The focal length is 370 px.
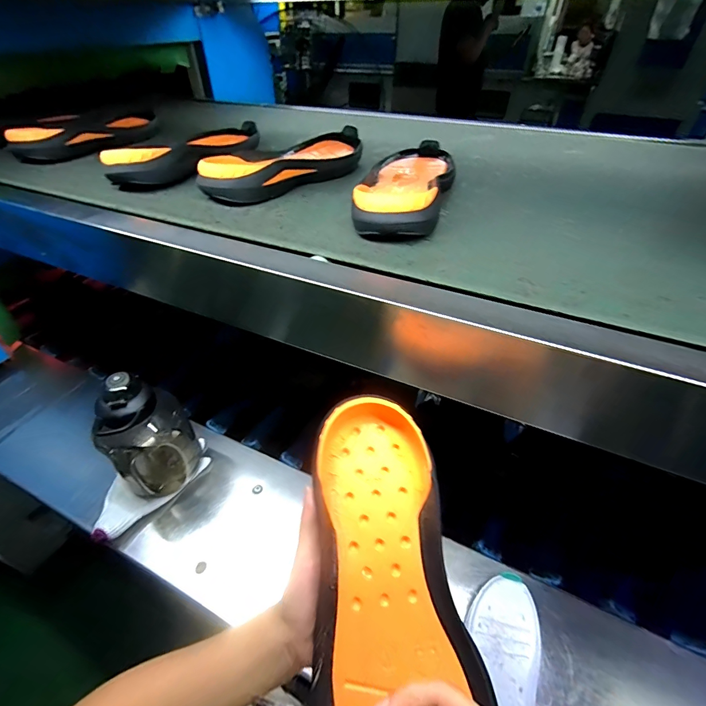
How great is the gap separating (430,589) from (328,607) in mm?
79

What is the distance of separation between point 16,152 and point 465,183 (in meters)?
0.763

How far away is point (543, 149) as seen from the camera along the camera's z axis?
72.5 centimetres

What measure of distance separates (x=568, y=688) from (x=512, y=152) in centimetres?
82.0

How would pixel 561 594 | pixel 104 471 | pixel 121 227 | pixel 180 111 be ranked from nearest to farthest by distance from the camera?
pixel 121 227, pixel 561 594, pixel 104 471, pixel 180 111

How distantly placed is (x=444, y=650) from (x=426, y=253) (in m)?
0.352

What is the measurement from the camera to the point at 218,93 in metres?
1.181

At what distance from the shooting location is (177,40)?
976 mm

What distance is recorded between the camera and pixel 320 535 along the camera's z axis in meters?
0.294

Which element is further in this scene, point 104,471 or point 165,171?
point 104,471

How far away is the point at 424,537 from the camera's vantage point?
30.1cm

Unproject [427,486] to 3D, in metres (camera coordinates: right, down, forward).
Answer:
(0.063, 0.112, 0.313)

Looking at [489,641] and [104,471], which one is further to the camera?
[104,471]

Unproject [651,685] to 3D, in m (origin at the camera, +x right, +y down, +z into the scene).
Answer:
(0.363, 0.404, 0.453)

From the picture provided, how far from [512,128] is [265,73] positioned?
892 mm

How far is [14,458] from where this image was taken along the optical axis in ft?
2.252

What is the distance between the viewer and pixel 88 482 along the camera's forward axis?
650 millimetres

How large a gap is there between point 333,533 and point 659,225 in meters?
0.528

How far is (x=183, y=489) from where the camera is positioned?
0.640 m

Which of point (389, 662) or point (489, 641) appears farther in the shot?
point (489, 641)

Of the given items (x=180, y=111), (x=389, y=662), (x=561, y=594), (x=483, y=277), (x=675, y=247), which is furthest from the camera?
(x=180, y=111)

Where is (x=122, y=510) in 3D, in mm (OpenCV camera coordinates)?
(-371, 254, 600)

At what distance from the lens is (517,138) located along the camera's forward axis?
76.8 cm
